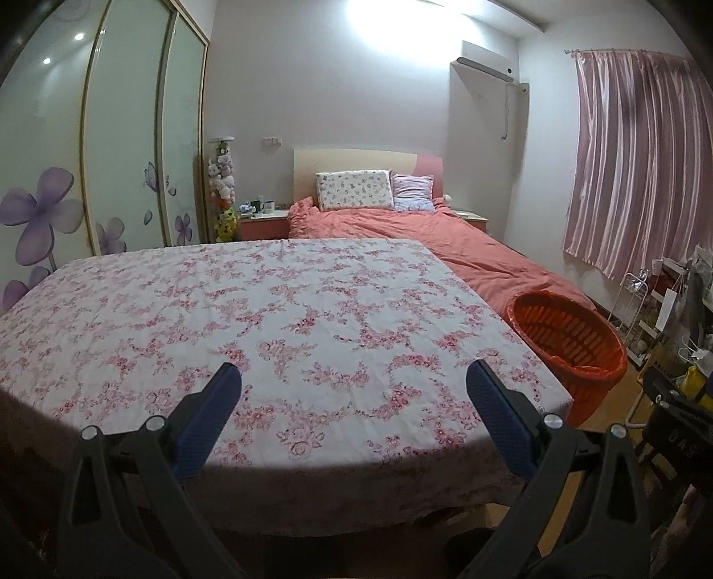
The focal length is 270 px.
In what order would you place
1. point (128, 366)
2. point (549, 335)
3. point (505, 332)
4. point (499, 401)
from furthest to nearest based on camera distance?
point (549, 335) > point (505, 332) > point (128, 366) > point (499, 401)

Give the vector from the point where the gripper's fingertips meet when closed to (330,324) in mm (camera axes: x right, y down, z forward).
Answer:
(-34, 8, 229)

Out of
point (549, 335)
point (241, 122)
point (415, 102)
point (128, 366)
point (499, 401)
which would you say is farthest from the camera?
point (415, 102)

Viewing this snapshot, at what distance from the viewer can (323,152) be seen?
221.1cm

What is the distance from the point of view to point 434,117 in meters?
2.292

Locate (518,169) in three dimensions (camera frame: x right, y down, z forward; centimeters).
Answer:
(195.3, -147.6, 266.5)

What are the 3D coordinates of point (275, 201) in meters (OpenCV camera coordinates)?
(-0.740, -0.829, 2.361)

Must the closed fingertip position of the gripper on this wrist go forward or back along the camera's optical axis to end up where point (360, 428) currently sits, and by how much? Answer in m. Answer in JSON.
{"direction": "forward", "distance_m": 0.093}

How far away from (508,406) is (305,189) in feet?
8.049

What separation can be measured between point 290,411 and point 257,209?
2.288 meters

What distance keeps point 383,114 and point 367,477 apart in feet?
8.951

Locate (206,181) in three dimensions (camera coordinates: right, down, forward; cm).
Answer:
(-131.2, -96.6, 202.6)

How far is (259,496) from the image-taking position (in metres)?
0.181

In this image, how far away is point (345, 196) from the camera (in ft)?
7.252

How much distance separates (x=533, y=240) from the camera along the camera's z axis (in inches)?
104.22

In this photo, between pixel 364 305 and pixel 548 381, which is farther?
pixel 364 305

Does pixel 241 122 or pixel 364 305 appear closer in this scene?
pixel 364 305

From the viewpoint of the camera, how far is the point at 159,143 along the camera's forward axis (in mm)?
1212

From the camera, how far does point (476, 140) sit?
247.4 cm

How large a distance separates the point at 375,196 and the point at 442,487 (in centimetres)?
230.2

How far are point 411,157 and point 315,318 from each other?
2481 millimetres

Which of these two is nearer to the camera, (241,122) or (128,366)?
(128,366)

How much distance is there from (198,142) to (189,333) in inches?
94.11

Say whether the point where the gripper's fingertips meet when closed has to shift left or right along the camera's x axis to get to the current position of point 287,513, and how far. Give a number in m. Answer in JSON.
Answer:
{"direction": "left", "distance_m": 0.065}

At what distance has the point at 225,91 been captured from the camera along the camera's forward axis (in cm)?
177.8

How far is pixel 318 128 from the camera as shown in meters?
2.158

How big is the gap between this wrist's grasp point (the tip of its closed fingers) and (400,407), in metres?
0.146
